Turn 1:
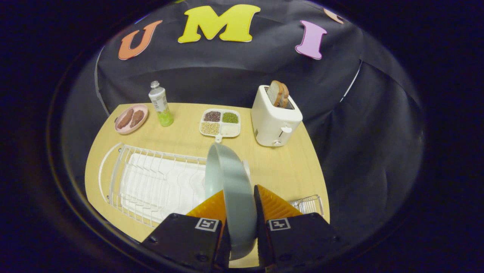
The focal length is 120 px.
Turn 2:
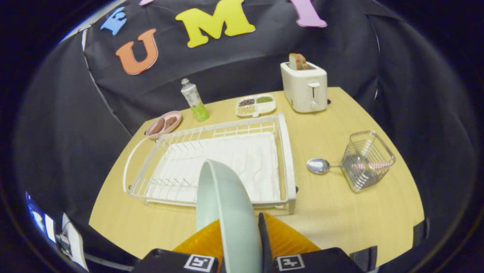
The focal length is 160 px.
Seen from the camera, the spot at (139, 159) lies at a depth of 55.8cm.
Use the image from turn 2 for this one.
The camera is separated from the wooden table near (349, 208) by 21.7cm.
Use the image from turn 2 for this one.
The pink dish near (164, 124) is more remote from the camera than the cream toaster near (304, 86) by 28.2cm.
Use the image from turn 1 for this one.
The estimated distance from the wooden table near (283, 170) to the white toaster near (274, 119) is 20.4cm.
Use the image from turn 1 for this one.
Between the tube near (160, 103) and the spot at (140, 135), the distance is 19.1cm.
